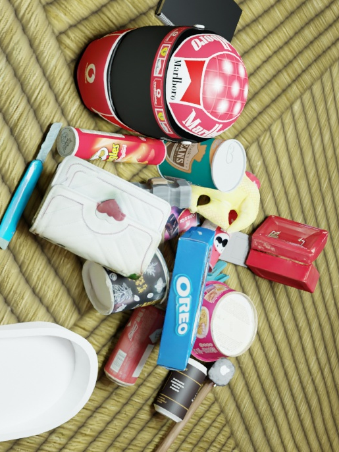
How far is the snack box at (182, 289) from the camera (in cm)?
114.8
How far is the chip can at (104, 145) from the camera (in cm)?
105.9
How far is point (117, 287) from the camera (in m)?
1.03
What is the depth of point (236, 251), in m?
1.39
